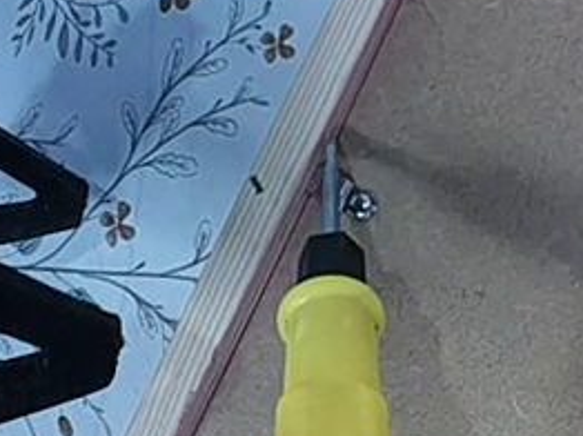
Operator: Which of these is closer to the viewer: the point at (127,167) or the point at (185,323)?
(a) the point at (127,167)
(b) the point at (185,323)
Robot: (b)
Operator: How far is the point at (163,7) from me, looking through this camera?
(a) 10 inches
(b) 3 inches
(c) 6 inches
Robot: (a)
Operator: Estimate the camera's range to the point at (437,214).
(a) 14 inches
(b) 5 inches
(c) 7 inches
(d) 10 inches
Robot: (c)
